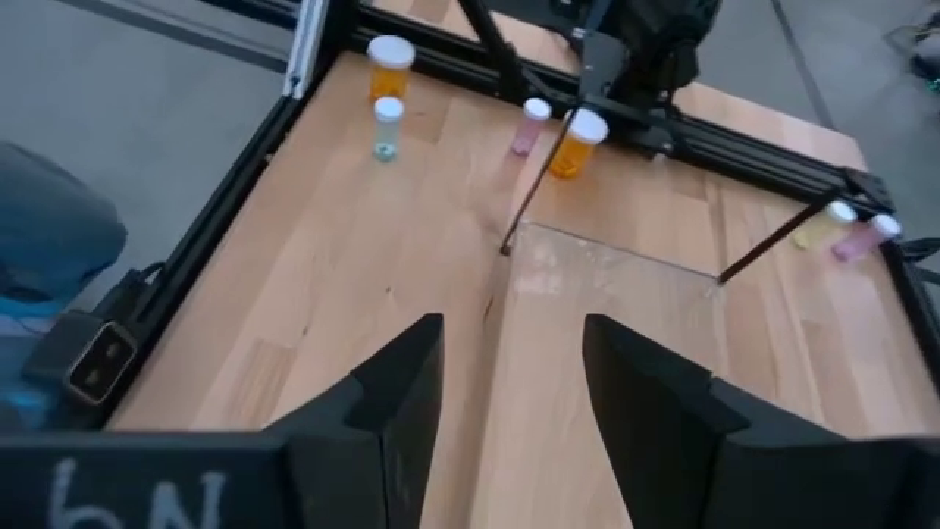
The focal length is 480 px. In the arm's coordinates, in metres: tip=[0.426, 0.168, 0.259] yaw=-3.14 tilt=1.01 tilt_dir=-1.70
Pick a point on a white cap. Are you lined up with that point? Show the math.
White cap: pixel (389, 50)
Spot straight below the gripper: (403, 522)
Error right in the image ~ -0.057 m
Error up in the image ~ 0.409 m
Image right, in the arm's axes = (cos(yaw), sin(yaw)) = (cos(-3.14), sin(-3.14)) = (-1.000, -0.002)
Image up, in the arm's axes = (-sin(yaw), cos(yaw)) = (0.002, -1.000)
Move = error right * image right + error up * image up = -0.057 * (-1.000, -0.002) + 0.409 * (0.002, -1.000) = (0.058, -0.409) m
New position = tip + move = (0.426, 0.168) + (0.058, -0.409) = (0.484, -0.241) m
Distance to move = sqrt(0.058**2 + (-0.409)**2) = 0.413 m
Lined up (within 0.02 m)? 0.413 >= 0.02, so no
